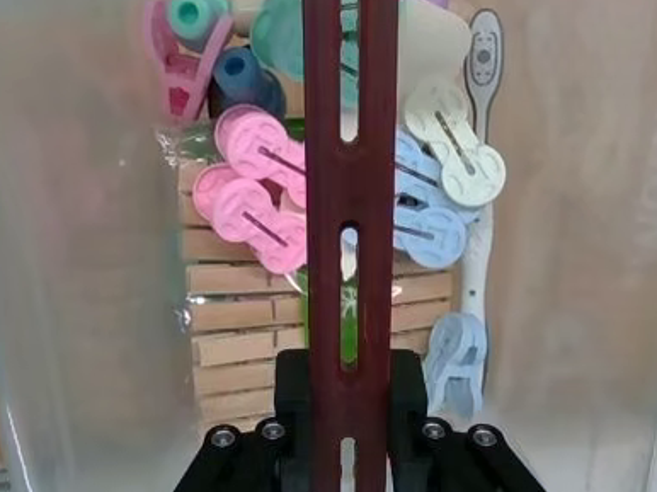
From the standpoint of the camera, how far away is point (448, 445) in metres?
0.149

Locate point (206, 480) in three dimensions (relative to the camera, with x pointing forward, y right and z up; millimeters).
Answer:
(138, -26, -50)

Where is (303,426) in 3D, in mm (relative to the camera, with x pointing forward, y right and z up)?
(155, -6, -43)

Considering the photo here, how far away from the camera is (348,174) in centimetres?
14.9

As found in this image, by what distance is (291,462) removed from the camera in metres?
0.152

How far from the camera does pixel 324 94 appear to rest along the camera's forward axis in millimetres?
145

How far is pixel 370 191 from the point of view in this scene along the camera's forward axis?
0.150 meters

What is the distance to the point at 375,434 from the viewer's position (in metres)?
0.162

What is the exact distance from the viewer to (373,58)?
145 millimetres

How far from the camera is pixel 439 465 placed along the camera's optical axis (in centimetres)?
14.5

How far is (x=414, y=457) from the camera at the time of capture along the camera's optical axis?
0.150 m
